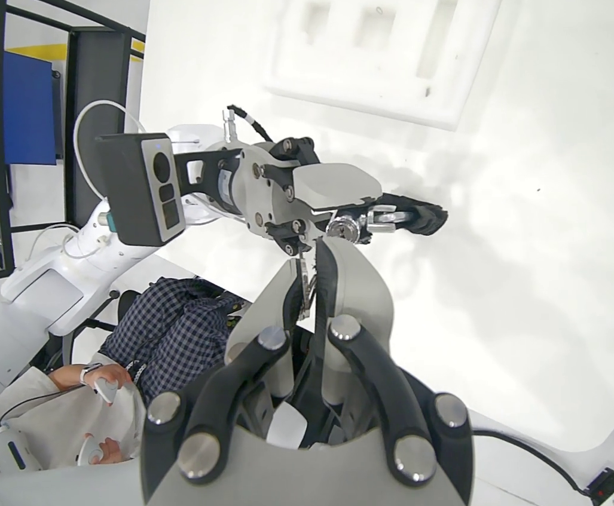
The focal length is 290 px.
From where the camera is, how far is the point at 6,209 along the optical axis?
0.798 m

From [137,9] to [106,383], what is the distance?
1.632 meters

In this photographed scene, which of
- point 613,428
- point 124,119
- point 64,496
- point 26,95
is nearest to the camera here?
point 64,496

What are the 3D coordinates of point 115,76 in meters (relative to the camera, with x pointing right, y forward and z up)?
(-0.614, 0.903, 0.562)

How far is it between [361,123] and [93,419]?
3.192 ft

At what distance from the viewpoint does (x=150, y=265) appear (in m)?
1.659

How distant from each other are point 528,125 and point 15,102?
7.108 feet

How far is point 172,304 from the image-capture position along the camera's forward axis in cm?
89.4

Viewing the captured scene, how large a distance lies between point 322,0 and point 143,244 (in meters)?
0.428

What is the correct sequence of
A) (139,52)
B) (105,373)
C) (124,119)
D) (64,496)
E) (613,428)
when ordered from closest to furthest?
(64,496) → (613,428) → (105,373) → (124,119) → (139,52)

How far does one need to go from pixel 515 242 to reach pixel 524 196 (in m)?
0.061

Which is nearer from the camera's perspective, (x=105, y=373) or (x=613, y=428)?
(x=613, y=428)

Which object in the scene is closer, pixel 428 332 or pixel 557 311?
pixel 557 311

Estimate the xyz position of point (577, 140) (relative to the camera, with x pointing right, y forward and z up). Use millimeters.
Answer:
(328, 315, 138)

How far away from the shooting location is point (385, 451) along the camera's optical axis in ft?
0.182

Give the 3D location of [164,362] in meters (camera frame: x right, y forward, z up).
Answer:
(-0.432, 0.858, -0.329)

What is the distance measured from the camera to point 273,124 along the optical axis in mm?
497

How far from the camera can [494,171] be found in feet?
1.193

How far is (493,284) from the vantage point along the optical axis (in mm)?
387

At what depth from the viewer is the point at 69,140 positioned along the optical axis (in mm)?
1094

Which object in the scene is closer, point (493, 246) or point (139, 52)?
point (493, 246)

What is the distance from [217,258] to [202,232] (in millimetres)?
66

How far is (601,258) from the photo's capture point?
1.056 feet
